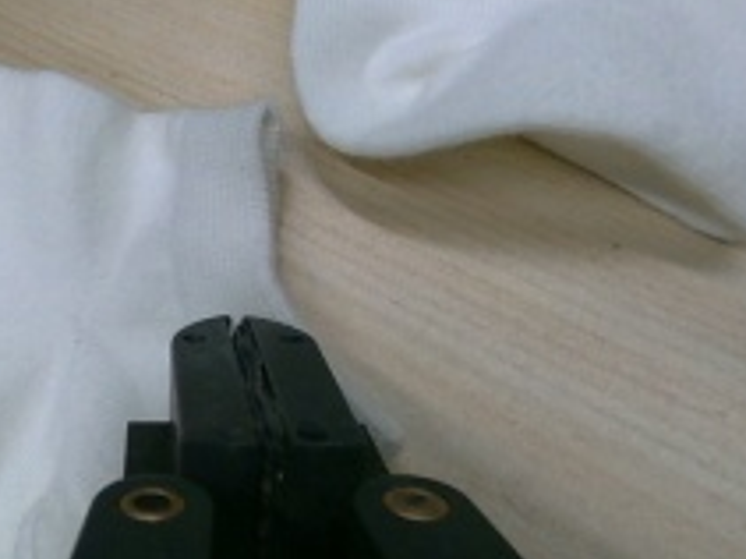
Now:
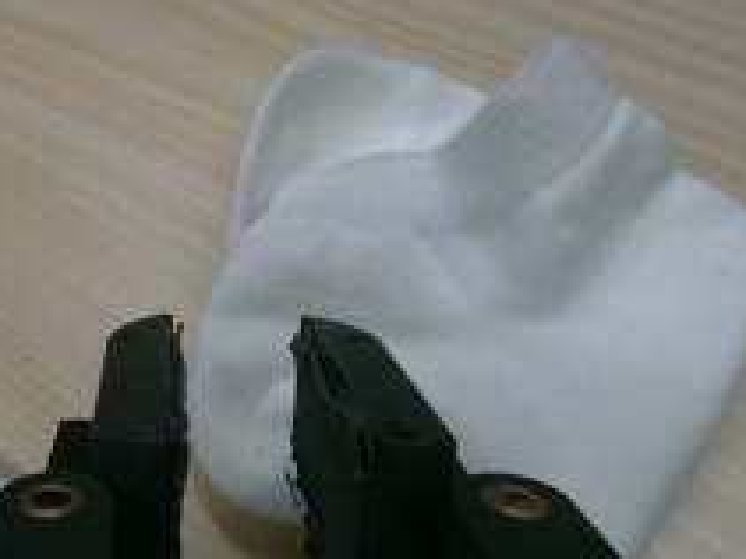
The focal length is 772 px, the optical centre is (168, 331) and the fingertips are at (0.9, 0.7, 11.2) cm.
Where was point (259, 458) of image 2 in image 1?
[369, 111]
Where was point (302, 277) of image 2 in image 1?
out of view
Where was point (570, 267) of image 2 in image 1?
out of view
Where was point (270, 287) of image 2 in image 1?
out of view
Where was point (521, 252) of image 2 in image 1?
out of view
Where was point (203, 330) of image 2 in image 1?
out of view
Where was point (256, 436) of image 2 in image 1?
[367, 92]
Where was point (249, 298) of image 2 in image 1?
out of view
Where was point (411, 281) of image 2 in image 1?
out of view
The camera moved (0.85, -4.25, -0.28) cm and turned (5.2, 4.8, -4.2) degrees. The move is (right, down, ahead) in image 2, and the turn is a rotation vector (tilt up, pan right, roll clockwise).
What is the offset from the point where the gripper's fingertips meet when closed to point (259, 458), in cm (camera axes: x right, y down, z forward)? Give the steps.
Same point in image 1: (369, 111)
Lens distortion: small
Corrected for the turn = (369, 111) rotated by (-5.2, -4.8, 4.2) degrees = (310, 201)
Parallax in y = 201 - 458 = -257 px
Pixels from centre = 201 - 331 = -130 px
Depth = (focal length * move down - pixels from centre * move ahead) / parallax = (772 * (-4.25) - (-130) * (-0.28)) / (-257) = (-3281 - 36.4) / (-257) = -3317.4 / (-257) = 12.9 cm
Right of the camera = (x - centre x) * depth / focal length = (259 - 168) * 12.9 / 772 = 1.5 cm
Down from the camera = (y - centre y) * depth / focal length = (458 - 331) * 12.9 / 772 = 2.1 cm
From the fingertips = (right, down, depth) - fingertips = (1.5, 2.1, 12.9) - (0.9, 0.7, 11.2) = (0.6, 1.4, 1.7) cm
Between the fingers? no
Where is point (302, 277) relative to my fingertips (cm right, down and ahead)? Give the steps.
Same point in image 1: out of view, so can't triangulate
Estimated depth ~ 13.5 cm
Right of the camera = (x - centre x) * depth / focal length = (302 - 168) * 13.5 / 772 = 2.3 cm
Down from the camera = (y - centre y) * depth / focal length = (277 - 331) * 13.5 / 772 = -0.9 cm
From the fingertips = (right, down, depth) - fingertips = (2.3, -0.9, 13.5) - (0.9, 0.7, 11.2) = (1.4, -1.6, 2.3) cm
Between the fingers? no
